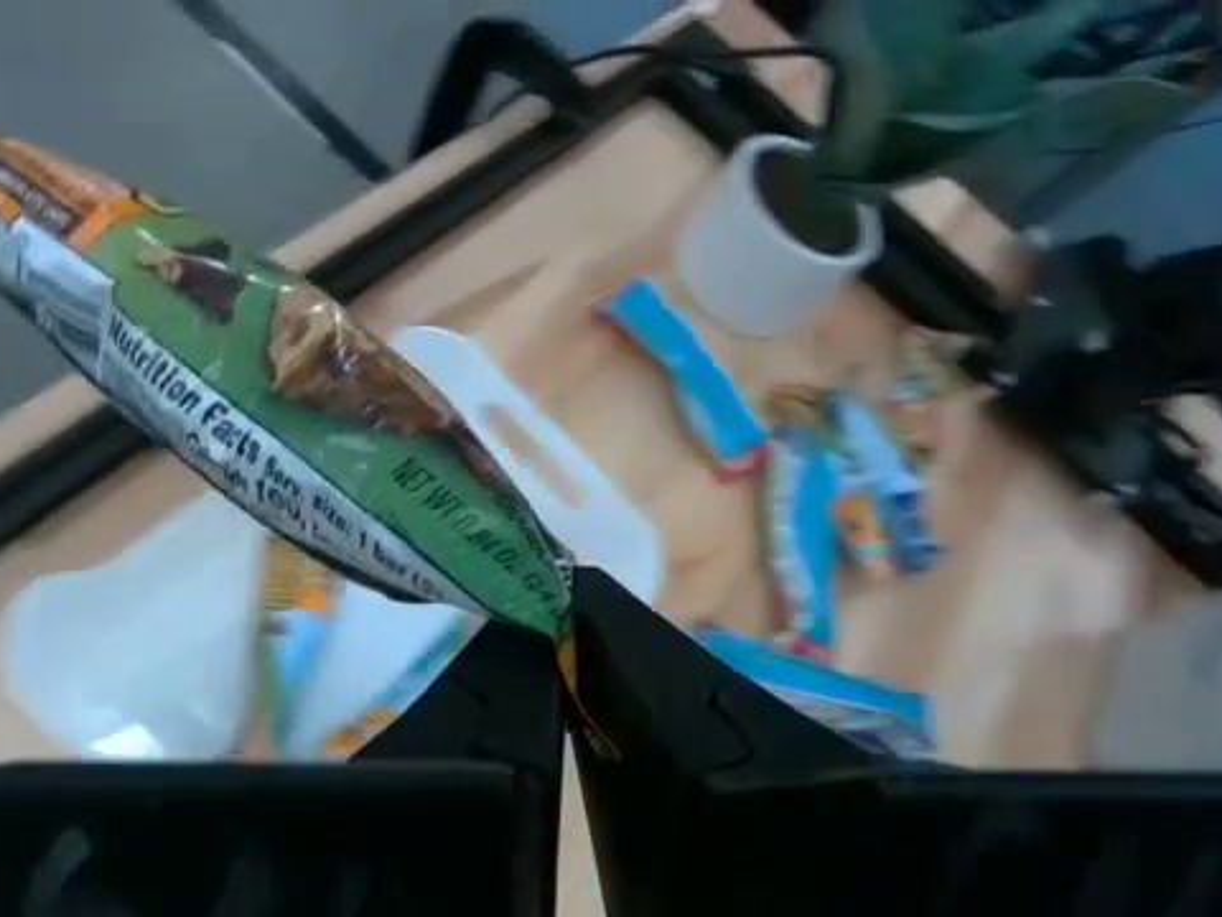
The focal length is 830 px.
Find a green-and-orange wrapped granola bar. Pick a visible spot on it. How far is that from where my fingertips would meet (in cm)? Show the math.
Where the fingertips would meet: at (571, 611), depth ≈ 11.0 cm
Green-and-orange wrapped granola bar: at (225, 357), depth ≈ 9.5 cm
Ahead = object depth - fingertip depth = 9.5 - 11.0 = -1.5 cm
Right of the fingertips ≈ -4.1 cm
Down from the fingertips ≈ -3.2 cm
Total distance = √(ahead² + right² + down²) = √((-1.5)² + (-4.1)² + (-3.2)²) = 5.4 cm
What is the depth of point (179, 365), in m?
0.094
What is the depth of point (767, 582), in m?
0.434
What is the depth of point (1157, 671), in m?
0.456
